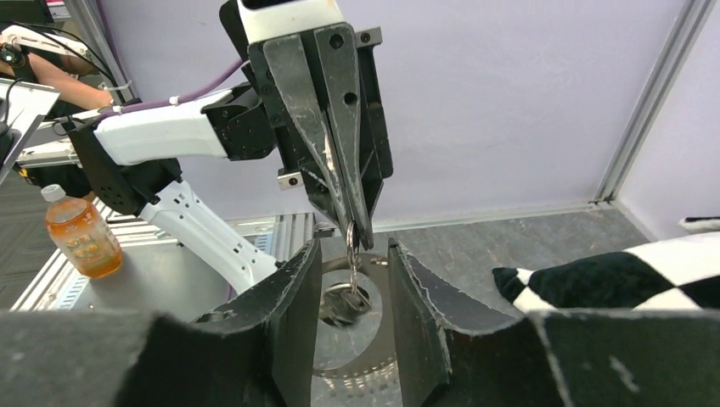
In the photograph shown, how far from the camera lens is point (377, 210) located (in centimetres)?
89.6

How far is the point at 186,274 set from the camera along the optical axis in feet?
2.477

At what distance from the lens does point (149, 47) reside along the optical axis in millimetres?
621

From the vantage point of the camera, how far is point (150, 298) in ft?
2.333

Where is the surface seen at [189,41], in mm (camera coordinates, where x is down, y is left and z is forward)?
(-278, 285, 618)

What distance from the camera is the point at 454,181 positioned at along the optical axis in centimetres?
85.1

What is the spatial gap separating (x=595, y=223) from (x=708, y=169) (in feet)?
0.691

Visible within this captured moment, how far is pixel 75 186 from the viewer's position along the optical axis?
119.2 cm

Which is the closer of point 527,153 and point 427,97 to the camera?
point 427,97

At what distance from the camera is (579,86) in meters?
0.724

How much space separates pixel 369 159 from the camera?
0.227 meters

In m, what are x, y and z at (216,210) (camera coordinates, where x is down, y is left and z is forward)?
(0.014, 0.334, 0.866)

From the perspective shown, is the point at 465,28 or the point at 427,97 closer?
the point at 465,28

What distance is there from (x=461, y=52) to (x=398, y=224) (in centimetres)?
38.5

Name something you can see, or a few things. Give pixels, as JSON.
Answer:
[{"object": "hanging key", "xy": [344, 301]}]

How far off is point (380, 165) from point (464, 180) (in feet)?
2.128

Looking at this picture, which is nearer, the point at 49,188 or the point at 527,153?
the point at 49,188

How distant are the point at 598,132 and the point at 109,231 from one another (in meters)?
1.061
